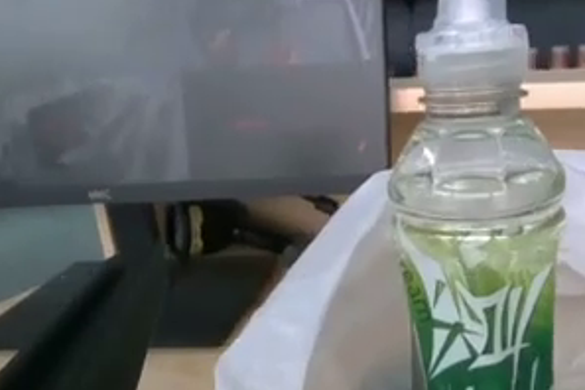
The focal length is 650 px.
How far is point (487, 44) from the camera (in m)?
0.214
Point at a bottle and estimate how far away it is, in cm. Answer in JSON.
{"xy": [479, 174], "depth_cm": 21.9}
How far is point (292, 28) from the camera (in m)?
0.499
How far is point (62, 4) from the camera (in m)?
0.522
